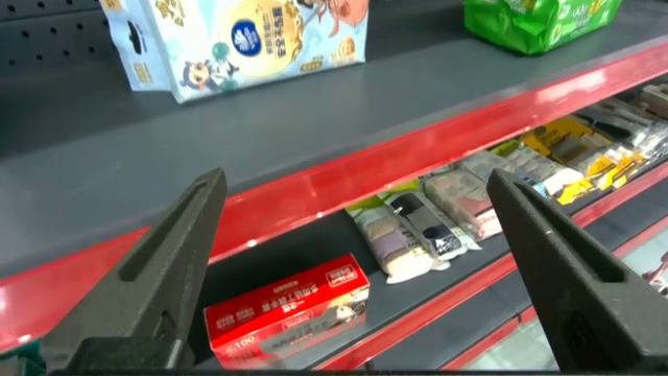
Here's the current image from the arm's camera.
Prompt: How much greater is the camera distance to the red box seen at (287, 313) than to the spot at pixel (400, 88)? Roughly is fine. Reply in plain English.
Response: Around 0.15 meters deeper.

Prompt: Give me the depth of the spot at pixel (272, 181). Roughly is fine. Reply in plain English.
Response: Around 0.25 meters.

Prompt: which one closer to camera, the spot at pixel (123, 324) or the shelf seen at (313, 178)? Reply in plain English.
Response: The spot at pixel (123, 324), I think.

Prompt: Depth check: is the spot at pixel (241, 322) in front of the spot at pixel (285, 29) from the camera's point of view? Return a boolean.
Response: False

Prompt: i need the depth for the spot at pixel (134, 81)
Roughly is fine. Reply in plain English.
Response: The depth is 0.35 meters.

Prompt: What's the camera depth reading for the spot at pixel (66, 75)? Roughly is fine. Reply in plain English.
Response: 0.39 meters.

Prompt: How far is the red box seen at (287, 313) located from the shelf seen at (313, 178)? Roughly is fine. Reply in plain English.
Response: Looks like 0.31 meters.

